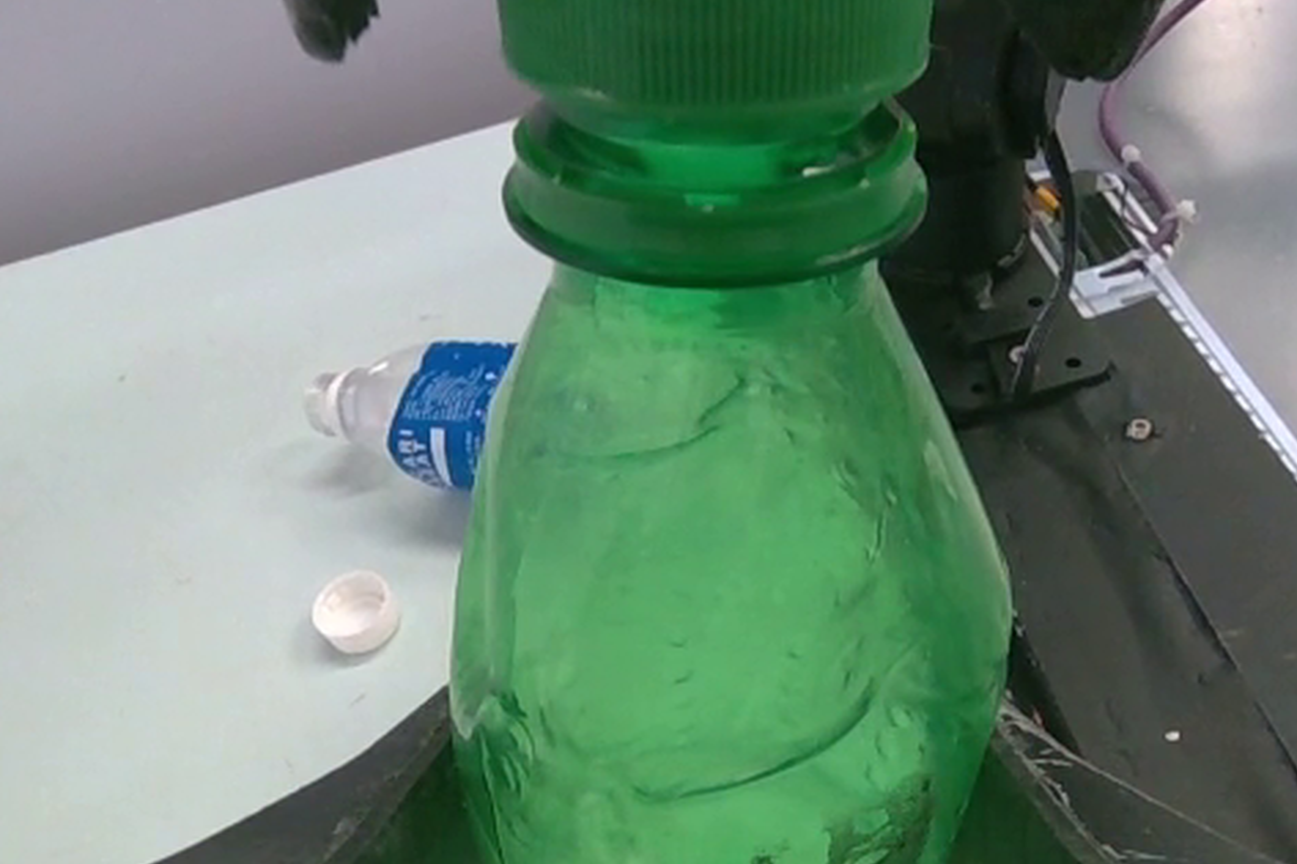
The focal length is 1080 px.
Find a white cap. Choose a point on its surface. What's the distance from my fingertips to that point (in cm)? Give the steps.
Where the fingertips would meet: pixel (722, 698), depth ≈ 14.9 cm
White cap: pixel (357, 604), depth ≈ 43.1 cm
Forward = object depth − fingertip depth = 43.1 − 14.9 = 28.2 cm
Right of the fingertips ≈ -15.1 cm
Down from the fingertips ≈ -0.4 cm
Total distance = √(forward² + right² + down²) = √(28.2² + (-15.1)² + (-0.4)²) = 32.0 cm
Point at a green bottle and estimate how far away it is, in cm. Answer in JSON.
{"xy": [730, 645], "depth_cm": 9.0}
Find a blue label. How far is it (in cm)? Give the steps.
Location: (442, 410)
Edge pixels: (424, 481), (465, 344)
Size in the image = √((465 − 424)² + (481 − 344)²) = 143 px
Real size ≈ 5.9 cm
Depth = focal length × real size / size in the image = 1080 × 5.9 / 143 = 44.6 cm
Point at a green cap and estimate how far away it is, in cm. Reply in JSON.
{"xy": [645, 12], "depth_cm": 6.5}
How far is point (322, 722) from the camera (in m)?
0.404
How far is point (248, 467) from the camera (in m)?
0.496
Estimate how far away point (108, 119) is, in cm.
65.5
